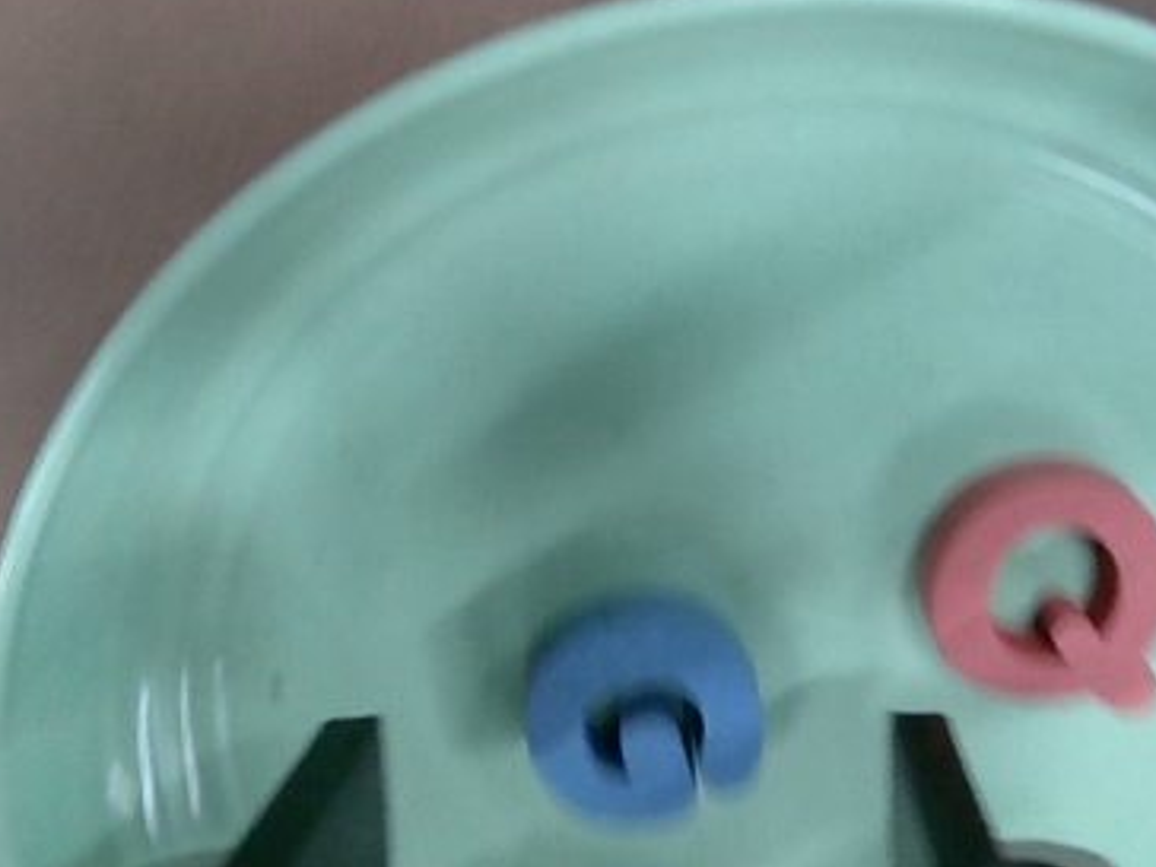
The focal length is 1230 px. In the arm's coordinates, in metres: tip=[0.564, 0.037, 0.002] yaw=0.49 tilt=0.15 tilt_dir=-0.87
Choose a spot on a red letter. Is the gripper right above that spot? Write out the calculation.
Red letter: at (1049, 585)
Spot straight below the gripper: (634, 763)
Error right in the image ≈ 0.056 m
Error up in the image ≈ 0.021 m
Image right, in the arm's axes = (cos(yaw), sin(yaw)) = (cos(0.49), sin(0.49)) = (0.882, 0.471)
Image up, in the arm's axes = (-sin(yaw), cos(yaw)) = (-0.471, 0.882)
Move = error right × image right + error up × image up = 0.056 × (0.882, 0.471) + 0.021 × (-0.471, 0.882) = (0.040, 0.045) m
Target = tip + move = (0.564, 0.037) + (0.040, 0.045) = (0.604, 0.082) m
Length of the move = √(0.040² + 0.045²) = 0.060 m
Lined up (within 0.02 m)? 0.060 ≥ 0.02, so no
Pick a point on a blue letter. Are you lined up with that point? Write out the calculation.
Blue letter: at (643, 709)
Spot straight below the gripper: (634, 763)
Error right in the image ≈ 0.001 m
Error up in the image ≈ 0.008 m
Image right, in the arm's axes = (cos(yaw), sin(yaw)) = (cos(0.49), sin(0.49)) = (0.882, 0.471)
Image up, in the arm's axes = (-sin(yaw), cos(yaw)) = (-0.471, 0.882)
Move = error right × image right + error up × image up = 0.001 × (0.882, 0.471) + 0.008 × (-0.471, 0.882) = (-0.003, 0.008) m
Target = tip + move = (0.564, 0.037) + (-0.003, 0.008) = (0.561, 0.045) m
Length of the move = √((-0.003)² + 0.008²) = 0.009 m
Lined up (within 0.02 m)? 0.009 < 0.02, so yes
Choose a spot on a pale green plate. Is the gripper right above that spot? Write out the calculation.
Pale green plate: at (328, 344)
Spot straight below the gripper: (634, 763)
Error right in the image ≈ -0.036 m
Error up in the image ≈ 0.059 m
Image right, in the arm's axes = (cos(yaw), sin(yaw)) = (cos(0.49), sin(0.49)) = (0.882, 0.471)
Image up, in the arm's axes = (-sin(yaw), cos(yaw)) = (-0.471, 0.882)
Move = error right × image right + error up × image up = -0.036 × (0.882, 0.471) + 0.059 × (-0.471, 0.882) = (-0.060, 0.035) m
Target = tip + move = (0.564, 0.037) + (-0.060, 0.035) = (0.504, 0.072) m
Length of the move = √((-0.060)² + 0.035²) = 0.069 m
Lined up (within 0.02 m)? 0.069 ≥ 0.02, so no
